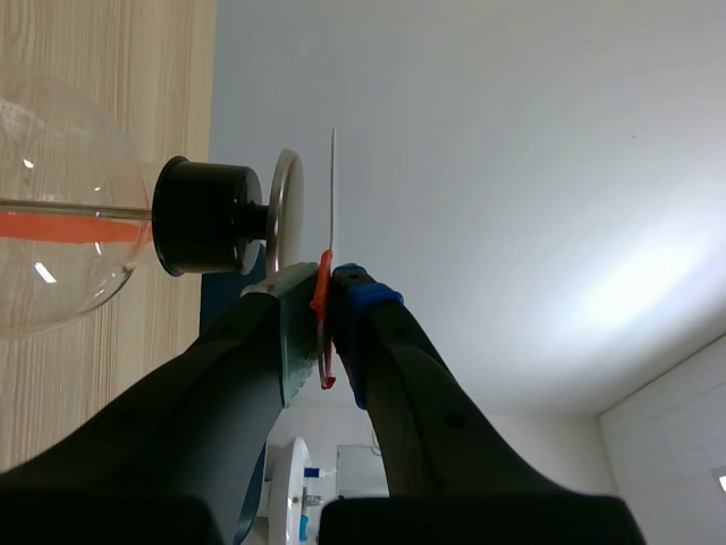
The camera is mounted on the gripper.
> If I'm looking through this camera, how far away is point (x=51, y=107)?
13.7 centimetres
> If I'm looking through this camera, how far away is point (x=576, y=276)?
157.3 centimetres
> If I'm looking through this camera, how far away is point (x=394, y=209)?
131.8 centimetres
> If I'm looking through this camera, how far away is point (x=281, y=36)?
90.7 centimetres
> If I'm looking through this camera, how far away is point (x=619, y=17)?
88.8 centimetres
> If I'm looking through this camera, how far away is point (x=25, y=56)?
22.7 centimetres
